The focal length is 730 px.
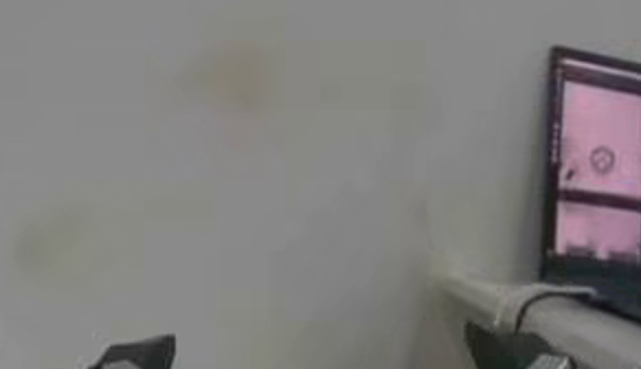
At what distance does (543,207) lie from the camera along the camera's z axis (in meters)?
0.79

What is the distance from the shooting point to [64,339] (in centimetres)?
67.0

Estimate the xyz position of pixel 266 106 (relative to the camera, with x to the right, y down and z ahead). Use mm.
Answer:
(-54, -78, 719)

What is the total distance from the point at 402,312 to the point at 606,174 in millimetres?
272

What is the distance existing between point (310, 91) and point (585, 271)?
1.136ft

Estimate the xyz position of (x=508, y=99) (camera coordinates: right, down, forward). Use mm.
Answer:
(205, -93, 801)

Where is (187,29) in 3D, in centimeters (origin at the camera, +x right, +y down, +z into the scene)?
(-12.9, -14.9, 69.1)

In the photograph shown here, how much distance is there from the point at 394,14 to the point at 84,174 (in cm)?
35.2

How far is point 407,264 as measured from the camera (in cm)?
77.2

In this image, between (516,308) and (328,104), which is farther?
(328,104)

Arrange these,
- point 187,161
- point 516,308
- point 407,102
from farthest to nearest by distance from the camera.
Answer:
1. point 407,102
2. point 187,161
3. point 516,308

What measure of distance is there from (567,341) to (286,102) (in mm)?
343

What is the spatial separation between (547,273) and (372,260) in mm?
184

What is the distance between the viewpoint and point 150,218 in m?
0.69

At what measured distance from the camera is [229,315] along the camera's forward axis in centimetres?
71.6

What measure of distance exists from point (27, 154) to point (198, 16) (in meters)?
0.21

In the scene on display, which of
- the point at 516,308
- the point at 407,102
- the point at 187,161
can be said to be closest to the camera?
the point at 516,308

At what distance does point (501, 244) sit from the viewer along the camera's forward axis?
805mm

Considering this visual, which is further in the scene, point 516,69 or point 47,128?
point 516,69

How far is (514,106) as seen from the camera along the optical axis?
804 mm

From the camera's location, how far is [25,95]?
64.9 centimetres

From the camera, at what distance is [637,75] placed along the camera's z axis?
834mm
